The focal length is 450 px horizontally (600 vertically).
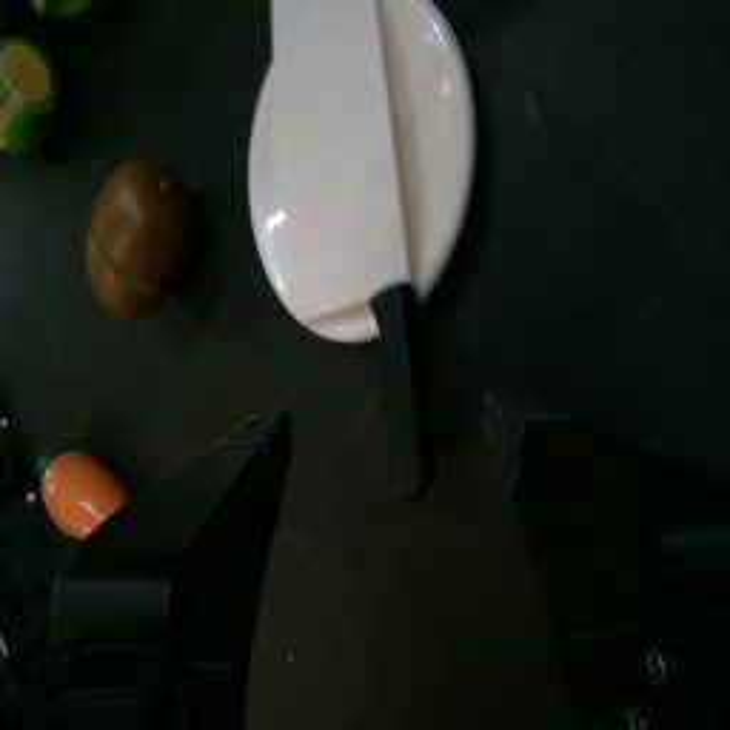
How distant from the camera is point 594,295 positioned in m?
0.14

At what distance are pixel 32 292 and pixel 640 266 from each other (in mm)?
409

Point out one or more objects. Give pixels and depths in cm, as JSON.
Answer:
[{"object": "white oval plate", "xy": [437, 149], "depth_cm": 16.0}]

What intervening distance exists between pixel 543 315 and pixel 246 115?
0.16m

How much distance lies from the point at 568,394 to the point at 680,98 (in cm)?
7.3

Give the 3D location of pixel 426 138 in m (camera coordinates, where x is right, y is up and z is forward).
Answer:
(0.021, 0.061, 0.162)

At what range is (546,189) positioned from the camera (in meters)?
0.15

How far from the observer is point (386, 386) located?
0.17 metres

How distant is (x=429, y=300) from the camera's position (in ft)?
0.57

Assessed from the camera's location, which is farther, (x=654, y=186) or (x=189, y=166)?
(x=189, y=166)

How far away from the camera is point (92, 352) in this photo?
0.30 meters

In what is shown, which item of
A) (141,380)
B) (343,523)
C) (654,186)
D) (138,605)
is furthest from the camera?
(141,380)

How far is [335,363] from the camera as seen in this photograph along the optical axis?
198mm

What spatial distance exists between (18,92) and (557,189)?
0.32 meters

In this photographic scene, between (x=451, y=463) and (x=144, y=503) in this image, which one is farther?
(x=451, y=463)

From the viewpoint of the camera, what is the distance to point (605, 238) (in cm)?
14.1

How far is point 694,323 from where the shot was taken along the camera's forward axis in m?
0.13

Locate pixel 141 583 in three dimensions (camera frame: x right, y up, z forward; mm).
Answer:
(-36, -26, 71)
